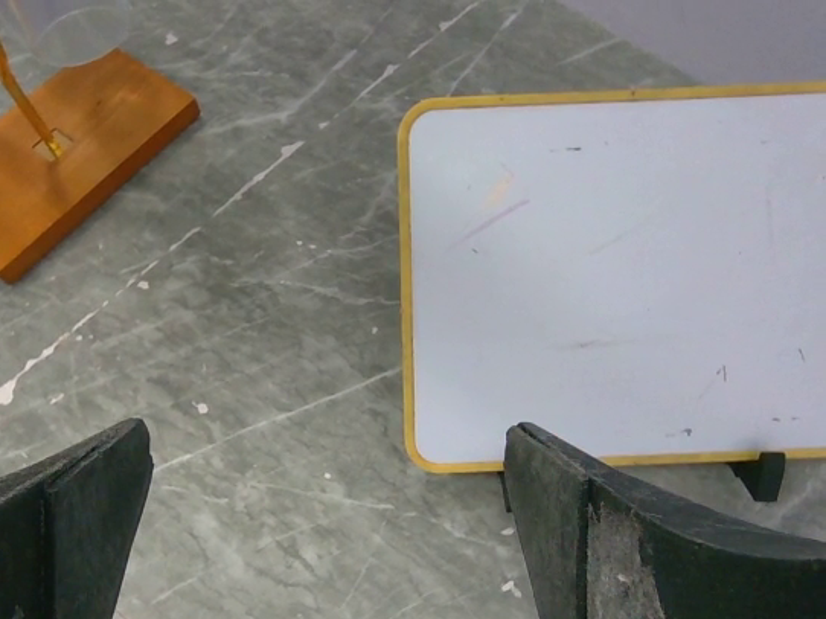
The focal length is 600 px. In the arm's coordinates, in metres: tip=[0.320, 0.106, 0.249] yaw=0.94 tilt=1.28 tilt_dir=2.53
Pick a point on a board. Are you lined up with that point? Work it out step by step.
Board: pixel (614, 250)
Spot straight below the gripper: (364, 539)
Offset right in the image ≈ 0.143 m
Offset up in the image ≈ 0.144 m
Image right, in the arm's axes = (cos(yaw), sin(yaw)) = (cos(0.94), sin(0.94)) = (0.590, 0.808)
Image up, in the arm's axes = (-sin(yaw), cos(yaw)) = (-0.808, 0.590)
Move = offset right * image right + offset up * image up = 0.143 * (0.590, 0.808) + 0.144 * (-0.808, 0.590) = (-0.032, 0.201) m
Target = tip + move = (0.320, 0.106) + (-0.032, 0.201) = (0.288, 0.307) m
Distance to move = sqrt((-0.032)^2 + 0.201^2) = 0.204 m
Lined up (within 0.02 m)? 0.204 >= 0.02, so no
